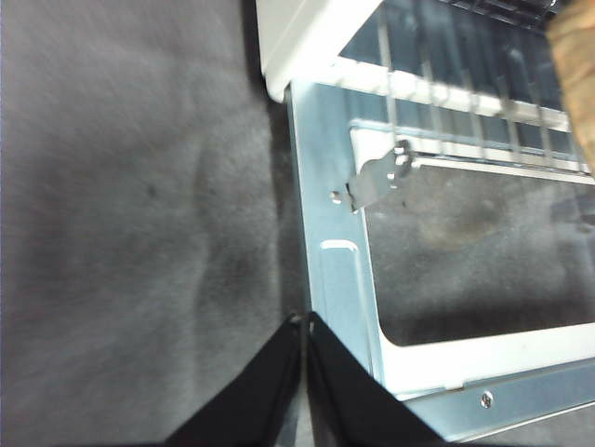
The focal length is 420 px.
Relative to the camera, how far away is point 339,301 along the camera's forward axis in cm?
17.5

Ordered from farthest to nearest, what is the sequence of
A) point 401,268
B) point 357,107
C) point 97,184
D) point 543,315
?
1. point 543,315
2. point 401,268
3. point 357,107
4. point 97,184

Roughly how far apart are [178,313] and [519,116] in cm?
23.5

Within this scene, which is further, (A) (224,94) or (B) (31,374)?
(A) (224,94)

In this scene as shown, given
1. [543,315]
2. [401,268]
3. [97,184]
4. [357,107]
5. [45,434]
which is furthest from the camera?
[543,315]

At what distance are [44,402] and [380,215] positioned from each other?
0.182 metres

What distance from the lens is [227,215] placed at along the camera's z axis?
205mm

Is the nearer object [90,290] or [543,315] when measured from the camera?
[90,290]

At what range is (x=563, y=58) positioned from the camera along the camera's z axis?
0.219 m

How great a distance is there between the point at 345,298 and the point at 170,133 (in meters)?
0.114

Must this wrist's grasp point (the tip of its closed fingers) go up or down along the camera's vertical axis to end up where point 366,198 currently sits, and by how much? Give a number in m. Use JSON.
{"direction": "up", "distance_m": 0.038}

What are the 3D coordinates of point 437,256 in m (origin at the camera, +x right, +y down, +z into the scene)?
(0.081, 0.020, 0.258)

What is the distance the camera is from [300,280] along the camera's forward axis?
0.700ft

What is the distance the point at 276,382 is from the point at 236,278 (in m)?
0.120

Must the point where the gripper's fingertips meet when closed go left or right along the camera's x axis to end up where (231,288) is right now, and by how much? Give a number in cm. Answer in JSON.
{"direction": "left", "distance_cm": 3.4}

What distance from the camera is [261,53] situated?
20.4 cm

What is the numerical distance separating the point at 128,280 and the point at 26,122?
79 millimetres

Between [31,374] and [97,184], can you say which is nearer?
[31,374]

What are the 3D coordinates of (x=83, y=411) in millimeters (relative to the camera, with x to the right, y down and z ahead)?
(-83, 70, 159)

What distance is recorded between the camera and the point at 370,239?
0.786 feet

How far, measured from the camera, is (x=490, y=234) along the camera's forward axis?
28.4 centimetres

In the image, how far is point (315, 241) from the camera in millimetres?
177

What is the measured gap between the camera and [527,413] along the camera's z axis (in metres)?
0.200

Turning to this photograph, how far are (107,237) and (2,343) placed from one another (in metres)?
0.053

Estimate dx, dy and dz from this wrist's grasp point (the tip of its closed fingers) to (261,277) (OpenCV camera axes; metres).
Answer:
(-0.021, -0.001, 0.072)

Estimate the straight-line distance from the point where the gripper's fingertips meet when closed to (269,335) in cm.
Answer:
7.3

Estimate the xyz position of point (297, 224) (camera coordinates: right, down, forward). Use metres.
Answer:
(-0.004, 0.000, 0.220)
